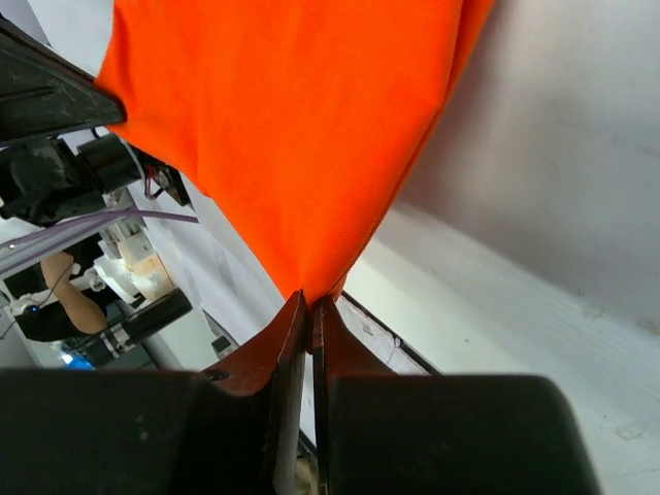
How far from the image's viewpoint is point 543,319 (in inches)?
5.77

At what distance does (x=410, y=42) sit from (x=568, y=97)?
0.150 ft

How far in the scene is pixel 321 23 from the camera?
5.52 inches

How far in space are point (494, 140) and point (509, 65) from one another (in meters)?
0.023

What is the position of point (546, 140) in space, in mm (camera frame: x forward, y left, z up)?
(112, -60, 32)

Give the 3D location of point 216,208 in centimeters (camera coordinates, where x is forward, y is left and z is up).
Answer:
(39.0, 11.0, 4.3)

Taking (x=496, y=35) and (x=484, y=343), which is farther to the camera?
(x=484, y=343)

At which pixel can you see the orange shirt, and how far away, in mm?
(299, 124), 164 mm

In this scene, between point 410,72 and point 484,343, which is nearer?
point 410,72

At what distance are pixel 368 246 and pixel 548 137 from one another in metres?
0.114

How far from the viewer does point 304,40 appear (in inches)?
5.87

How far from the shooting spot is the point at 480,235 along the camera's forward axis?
5.88 inches

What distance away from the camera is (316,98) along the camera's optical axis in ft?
0.505

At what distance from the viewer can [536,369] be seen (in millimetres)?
164

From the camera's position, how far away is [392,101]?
0.129m

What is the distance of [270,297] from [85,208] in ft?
0.786

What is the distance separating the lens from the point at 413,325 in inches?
8.70

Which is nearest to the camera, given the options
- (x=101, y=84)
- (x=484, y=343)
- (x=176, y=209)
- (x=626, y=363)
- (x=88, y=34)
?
(x=626, y=363)
